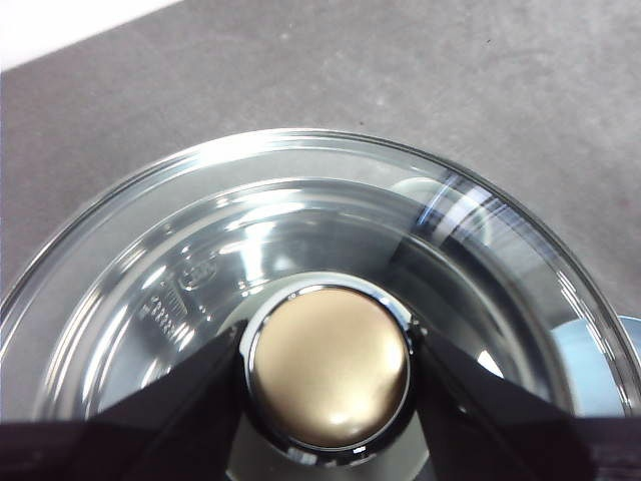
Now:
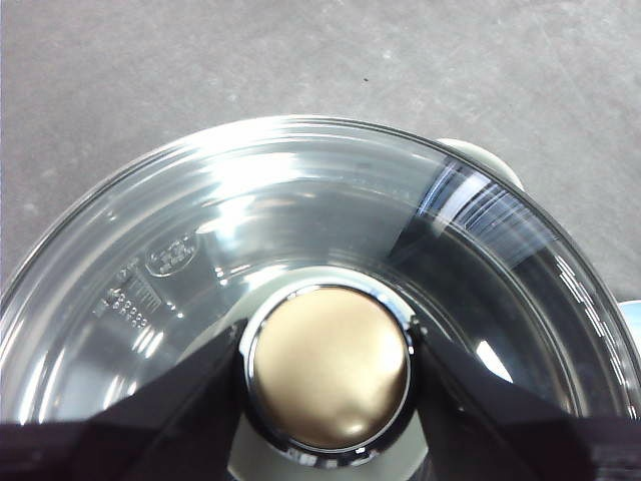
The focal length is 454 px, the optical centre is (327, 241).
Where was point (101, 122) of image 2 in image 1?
[131, 161]
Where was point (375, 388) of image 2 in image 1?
moved
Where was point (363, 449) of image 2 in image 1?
moved
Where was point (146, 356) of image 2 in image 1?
[181, 347]
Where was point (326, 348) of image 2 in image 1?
moved
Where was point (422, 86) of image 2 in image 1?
[411, 129]
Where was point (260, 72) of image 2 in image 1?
[269, 117]
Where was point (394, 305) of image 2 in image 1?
moved
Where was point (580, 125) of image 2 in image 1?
[551, 162]
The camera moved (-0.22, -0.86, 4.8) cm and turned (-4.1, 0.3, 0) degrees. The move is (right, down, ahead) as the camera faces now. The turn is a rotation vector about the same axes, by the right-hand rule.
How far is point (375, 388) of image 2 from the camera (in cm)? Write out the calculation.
In image 1: it moved, so can't triangulate
Estimated depth ≈ 10.4 cm
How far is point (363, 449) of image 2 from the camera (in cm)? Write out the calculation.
In image 1: it moved, so can't triangulate
Estimated depth ≈ 10.1 cm
